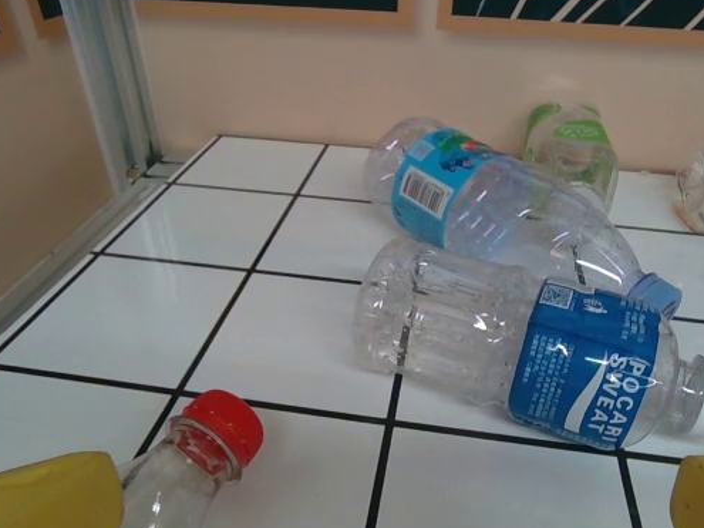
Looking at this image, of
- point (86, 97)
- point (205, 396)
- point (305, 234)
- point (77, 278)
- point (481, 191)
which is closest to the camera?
point (205, 396)

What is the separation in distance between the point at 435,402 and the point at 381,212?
0.587ft

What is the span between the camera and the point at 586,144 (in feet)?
1.192

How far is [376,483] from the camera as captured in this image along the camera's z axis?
221 millimetres

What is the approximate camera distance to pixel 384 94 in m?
0.474

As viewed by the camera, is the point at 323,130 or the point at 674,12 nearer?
the point at 674,12

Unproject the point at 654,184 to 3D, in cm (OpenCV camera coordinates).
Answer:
(24.5, -6.5, 43.9)

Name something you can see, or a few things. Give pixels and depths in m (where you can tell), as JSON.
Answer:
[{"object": "red-capped clear bottle", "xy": [171, 504]}, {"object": "Pocari bottle", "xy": [548, 352], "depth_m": 0.207}]

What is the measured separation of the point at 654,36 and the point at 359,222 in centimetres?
26.5

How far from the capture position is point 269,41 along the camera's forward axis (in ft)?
1.540

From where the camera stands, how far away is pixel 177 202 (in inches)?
16.43

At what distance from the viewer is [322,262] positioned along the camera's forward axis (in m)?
0.352

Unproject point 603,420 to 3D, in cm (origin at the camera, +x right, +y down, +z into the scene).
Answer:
(9.4, 5.9, 20.3)

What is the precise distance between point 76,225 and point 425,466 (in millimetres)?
364

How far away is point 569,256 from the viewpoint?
0.902 ft

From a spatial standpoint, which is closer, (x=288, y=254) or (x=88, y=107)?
(x=288, y=254)

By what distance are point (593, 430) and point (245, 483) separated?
0.138m

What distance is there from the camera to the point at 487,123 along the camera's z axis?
1.540 ft
